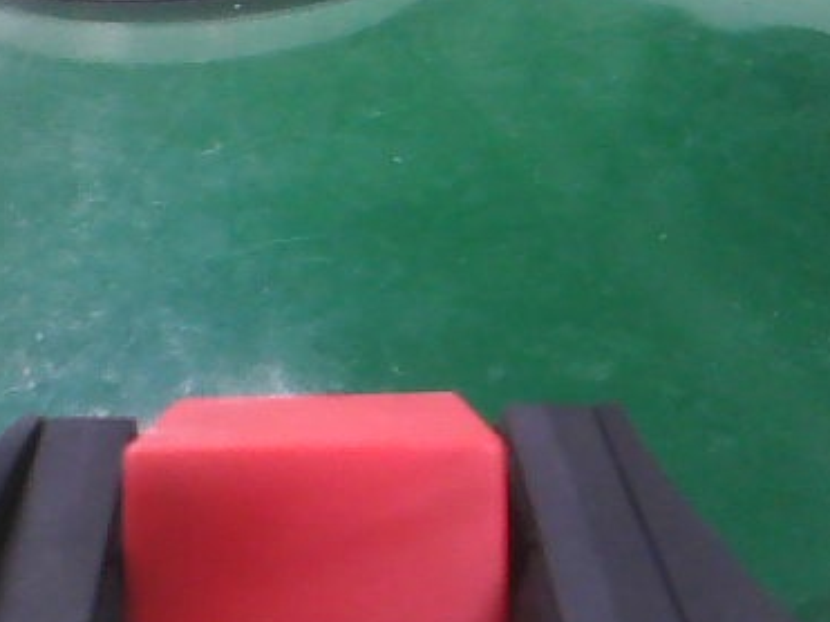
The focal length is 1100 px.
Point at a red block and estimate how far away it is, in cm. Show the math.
Location: (316, 540)
Edges: (127, 599), (503, 591)
Span in the image = sqrt((503 - 127)^2 + (599 - 591)^2) = 376 px
Physical span: about 3.4 cm
Depth = focal length * physical span / span in the image = 1100 * 3.4 / 376 = 9.9 cm
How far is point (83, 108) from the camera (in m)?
0.618
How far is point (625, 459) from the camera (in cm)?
10.5
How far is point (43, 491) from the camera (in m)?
0.101
